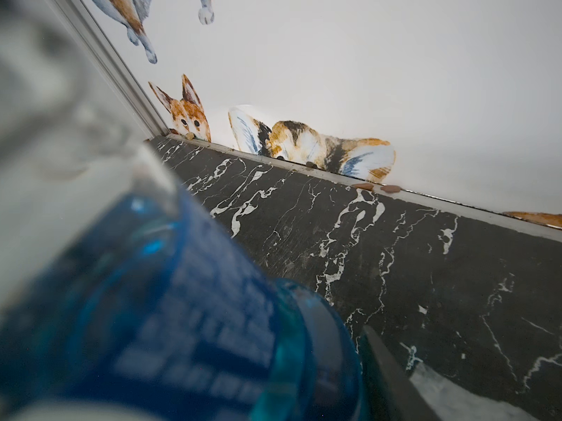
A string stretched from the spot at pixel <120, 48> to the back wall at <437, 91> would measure 58.7cm.
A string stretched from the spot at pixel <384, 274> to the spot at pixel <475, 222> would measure 9.9cm.
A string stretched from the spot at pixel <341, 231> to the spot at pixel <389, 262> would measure 5.7cm.
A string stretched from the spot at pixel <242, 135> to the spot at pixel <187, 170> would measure 11.7cm.
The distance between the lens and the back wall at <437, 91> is 20.6cm.
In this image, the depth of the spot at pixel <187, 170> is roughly 43.5cm.
